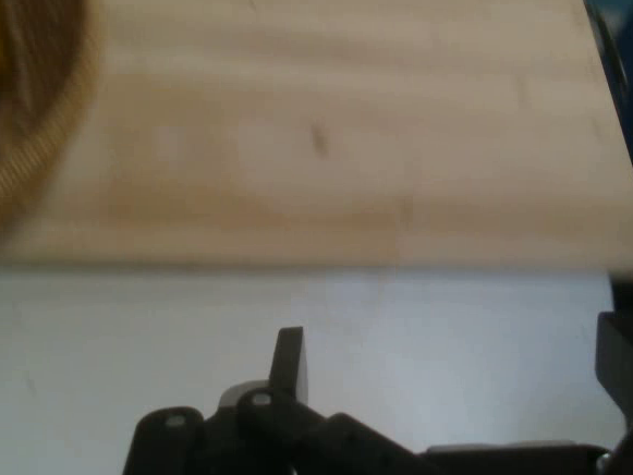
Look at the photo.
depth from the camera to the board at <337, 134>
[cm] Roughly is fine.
43 centimetres
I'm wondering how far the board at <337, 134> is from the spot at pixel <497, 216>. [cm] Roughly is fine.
12 centimetres
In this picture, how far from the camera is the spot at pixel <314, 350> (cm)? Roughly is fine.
37 centimetres
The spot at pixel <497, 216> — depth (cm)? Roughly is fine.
43 centimetres
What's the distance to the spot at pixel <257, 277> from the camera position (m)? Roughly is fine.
0.38 metres
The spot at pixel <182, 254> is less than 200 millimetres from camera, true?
no
